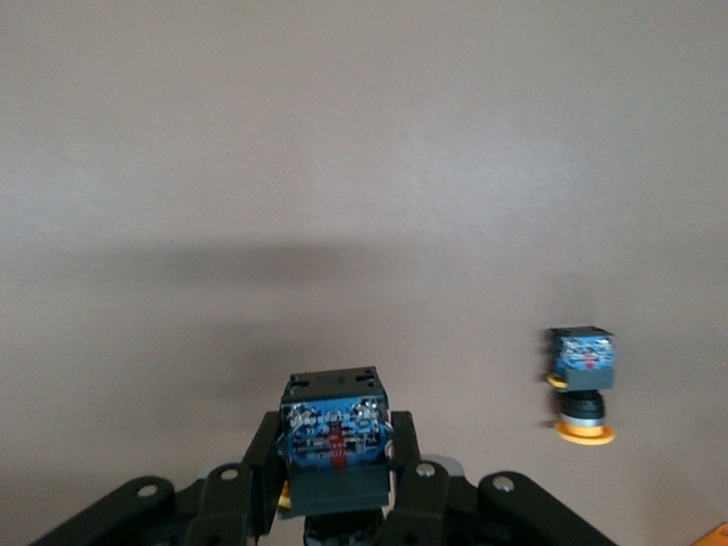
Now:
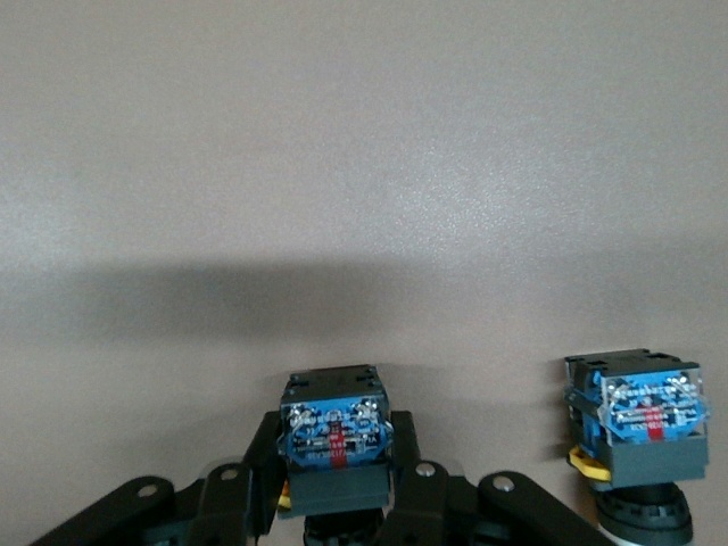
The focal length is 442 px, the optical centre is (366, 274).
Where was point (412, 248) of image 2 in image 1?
[473, 268]
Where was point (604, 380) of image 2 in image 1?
[565, 339]
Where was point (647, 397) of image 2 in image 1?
[587, 348]
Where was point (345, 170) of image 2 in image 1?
[441, 226]
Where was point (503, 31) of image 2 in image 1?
[528, 156]
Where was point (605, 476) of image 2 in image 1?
[564, 385]
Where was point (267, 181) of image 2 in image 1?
[400, 230]
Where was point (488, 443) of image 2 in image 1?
[507, 370]
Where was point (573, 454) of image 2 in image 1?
[550, 377]
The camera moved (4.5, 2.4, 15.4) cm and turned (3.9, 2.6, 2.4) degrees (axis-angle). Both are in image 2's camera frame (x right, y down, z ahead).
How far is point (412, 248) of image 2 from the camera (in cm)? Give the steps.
In image 1: (473, 268)
Lens distortion: small
With the camera's turn undone = (473, 268) rotated by (-3.9, -2.6, -2.4) degrees = (452, 294)
Disparity in y = 294 - 248 = 46 px
Pixels from centre = 294 - 274 = 20 px
Depth = (focal length * move down - pixels from centre * move ahead) / disparity = (442 * 2.4 - 20 * 15.4) / 46 = (1060.8 - 308) / 46 = 752.8 / 46 = 16.4 cm
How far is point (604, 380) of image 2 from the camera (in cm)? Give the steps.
In image 1: (565, 339)
Lens distortion: small
With the camera's turn undone = (565, 339) rotated by (-3.9, -2.6, -2.4) degrees = (547, 361)
Disparity in x = 547 - 604 = -57 px
Pixels from centre = 547 - 366 = 181 px
Depth = (focal length * move right - pixels from centre * move ahead) / disparity = (442 * 4.5 - 181 * 15.4) / (-57) = (1989 - 2787.4) / (-57) = -798.4 / (-57) = 14.0 cm
